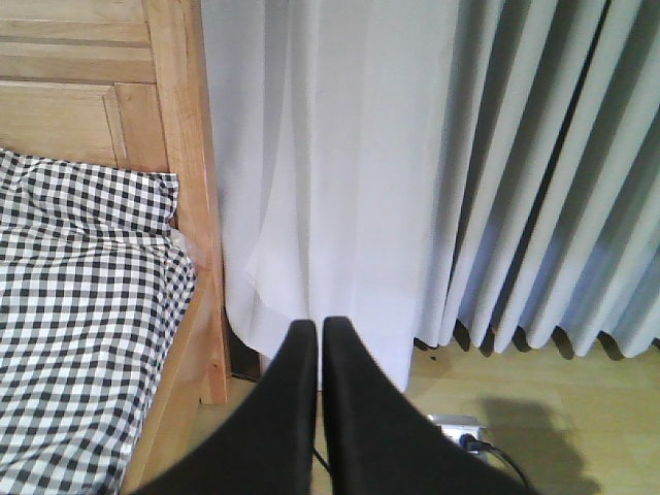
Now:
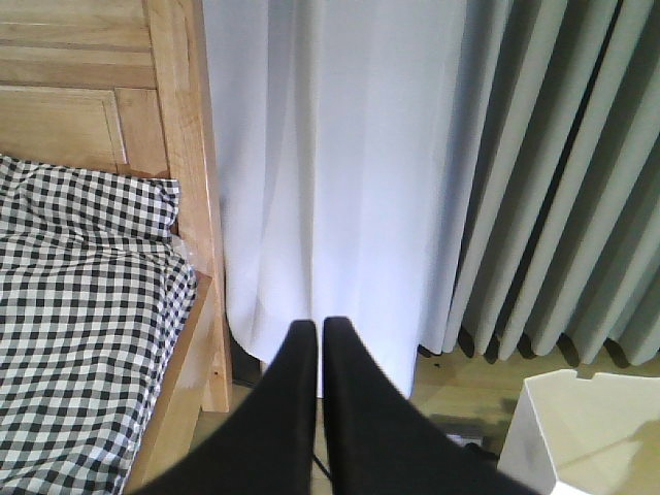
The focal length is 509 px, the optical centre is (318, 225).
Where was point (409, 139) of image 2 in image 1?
[405, 134]
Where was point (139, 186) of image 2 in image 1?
[139, 180]
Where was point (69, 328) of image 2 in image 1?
[71, 318]
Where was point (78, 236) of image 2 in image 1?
[79, 229]
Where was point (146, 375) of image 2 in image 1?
[147, 364]
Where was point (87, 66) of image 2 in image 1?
[87, 61]
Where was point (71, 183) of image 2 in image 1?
[72, 177]
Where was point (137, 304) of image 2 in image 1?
[138, 295]
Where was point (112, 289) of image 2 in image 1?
[113, 280]
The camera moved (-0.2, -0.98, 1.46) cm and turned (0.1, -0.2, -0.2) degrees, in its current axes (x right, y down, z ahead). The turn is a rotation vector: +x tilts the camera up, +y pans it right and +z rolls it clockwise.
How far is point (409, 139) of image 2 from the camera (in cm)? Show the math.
In image 1: (405, 134)
Lens distortion: small
Corrected for the turn = (405, 134) rotated by (-0.1, 0.2, 0.2) degrees = (407, 135)
Shift in y = 135 − 139 = -4 px, too small to triangulate
Depth by eye ≈ 88.8 cm
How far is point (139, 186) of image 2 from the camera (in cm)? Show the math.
In image 1: (139, 180)
Lens distortion: small
Corrected for the turn = (139, 180) rotated by (-0.1, 0.2, 0.2) degrees = (141, 180)
Shift in y = 180 − 186 = -6 px, too small to triangulate
Depth by eye ≈ 82.7 cm
